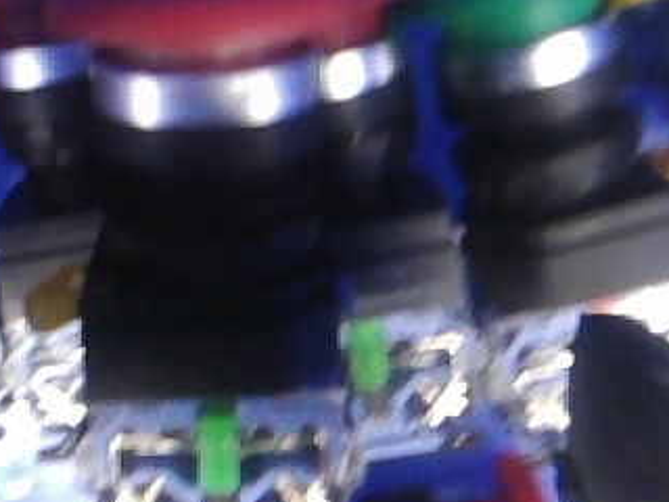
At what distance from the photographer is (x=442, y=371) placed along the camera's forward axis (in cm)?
16.5

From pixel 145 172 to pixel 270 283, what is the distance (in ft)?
0.068

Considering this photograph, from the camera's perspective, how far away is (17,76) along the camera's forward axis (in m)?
0.142

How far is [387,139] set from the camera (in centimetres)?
15.4

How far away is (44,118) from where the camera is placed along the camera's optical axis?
0.146m

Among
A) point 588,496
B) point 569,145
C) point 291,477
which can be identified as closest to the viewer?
point 588,496

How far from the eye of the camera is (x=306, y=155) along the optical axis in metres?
0.125

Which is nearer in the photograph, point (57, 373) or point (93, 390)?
point (93, 390)

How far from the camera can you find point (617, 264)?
16.3 centimetres

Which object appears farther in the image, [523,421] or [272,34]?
[523,421]

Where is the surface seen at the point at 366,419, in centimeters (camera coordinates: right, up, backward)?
(0.5, -2.6, -16.7)

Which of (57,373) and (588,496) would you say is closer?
(588,496)

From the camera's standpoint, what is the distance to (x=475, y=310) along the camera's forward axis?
0.544ft

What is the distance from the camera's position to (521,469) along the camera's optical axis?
181 millimetres

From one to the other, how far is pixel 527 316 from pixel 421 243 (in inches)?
0.82

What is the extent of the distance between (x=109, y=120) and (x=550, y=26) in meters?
0.068

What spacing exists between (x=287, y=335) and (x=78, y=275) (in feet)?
0.100

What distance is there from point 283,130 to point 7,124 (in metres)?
0.050

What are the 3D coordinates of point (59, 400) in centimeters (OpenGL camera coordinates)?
(-4.3, -2.3, -15.9)

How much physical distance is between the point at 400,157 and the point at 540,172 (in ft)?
0.067

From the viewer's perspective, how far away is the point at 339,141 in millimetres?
153

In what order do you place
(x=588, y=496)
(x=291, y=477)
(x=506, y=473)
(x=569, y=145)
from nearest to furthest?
1. (x=588, y=496)
2. (x=291, y=477)
3. (x=569, y=145)
4. (x=506, y=473)

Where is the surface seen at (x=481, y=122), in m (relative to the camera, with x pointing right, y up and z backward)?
(0.022, 0.019, -0.157)
